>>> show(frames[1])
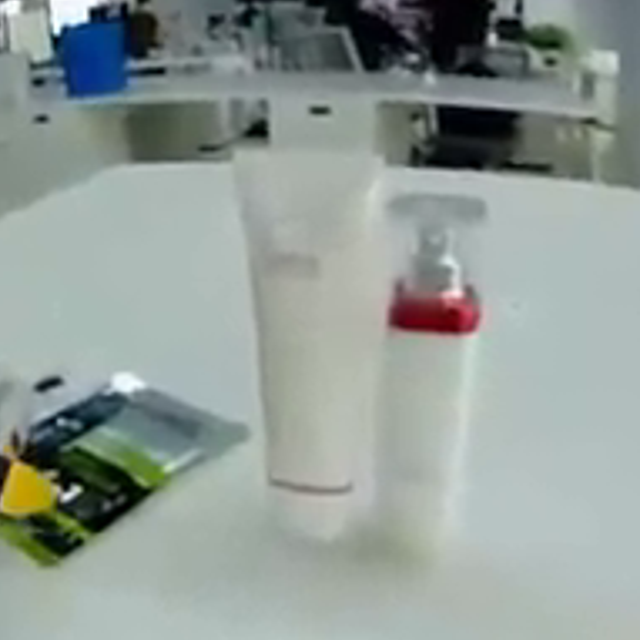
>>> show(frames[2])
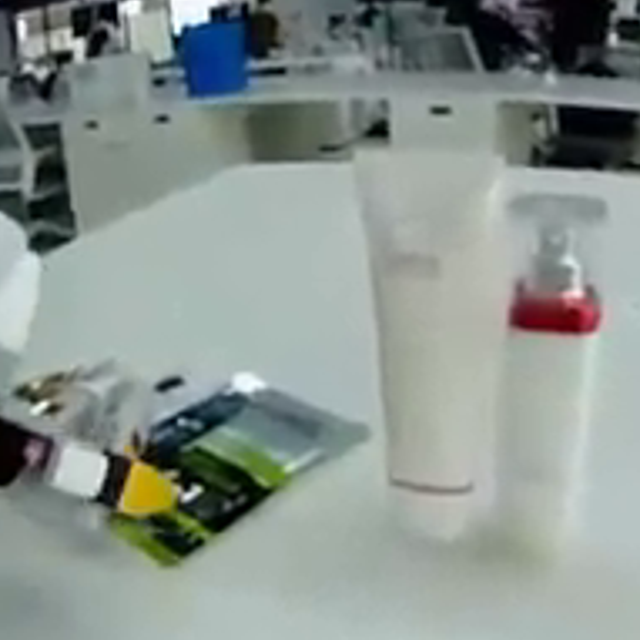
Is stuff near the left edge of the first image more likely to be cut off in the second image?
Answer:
No.
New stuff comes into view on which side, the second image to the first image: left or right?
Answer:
Right.
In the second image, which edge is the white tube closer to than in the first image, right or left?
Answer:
Right.
